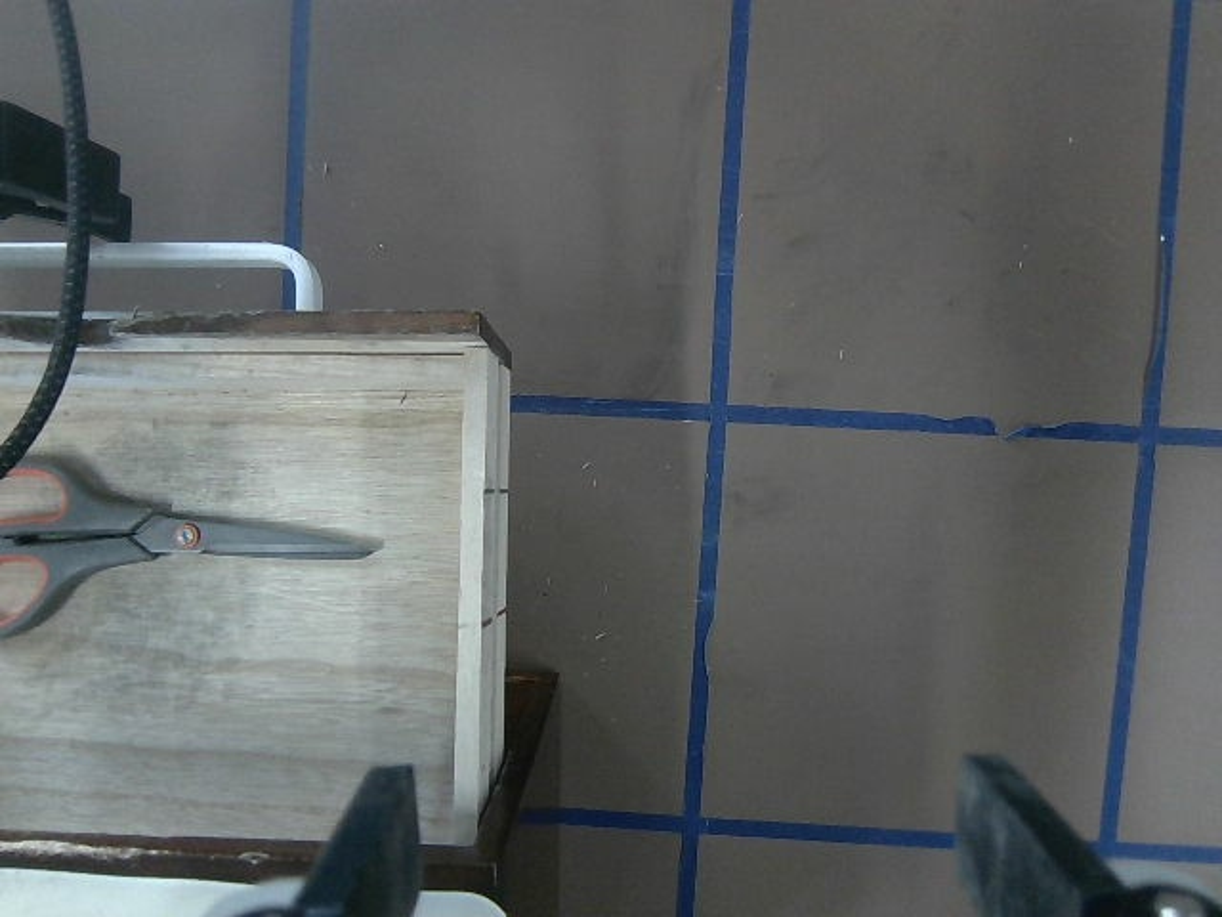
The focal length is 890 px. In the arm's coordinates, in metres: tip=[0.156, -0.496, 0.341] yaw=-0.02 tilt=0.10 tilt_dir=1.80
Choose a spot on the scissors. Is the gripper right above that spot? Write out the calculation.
Scissors: pixel (65, 530)
Spot straight below the gripper: (658, 560)
Gap right in the image: about -0.259 m
Gap up in the image: about 0.034 m
Image right, in the arm's axes = (cos(yaw), sin(yaw)) = (cos(-0.02), sin(-0.02)) = (1.000, -0.020)
Image up, in the arm's axes = (-sin(yaw), cos(yaw)) = (0.020, 1.000)
Move = gap right * image right + gap up * image up = -0.259 * (1.000, -0.020) + 0.034 * (0.020, 1.000) = (-0.258, 0.039) m
Goal = tip + move = (0.156, -0.496) + (-0.258, 0.039) = (-0.102, -0.457) m
Length of the move = sqrt((-0.258)^2 + 0.039^2) = 0.261 m
Lined up (within 0.02 m)? 0.261 >= 0.02, so no
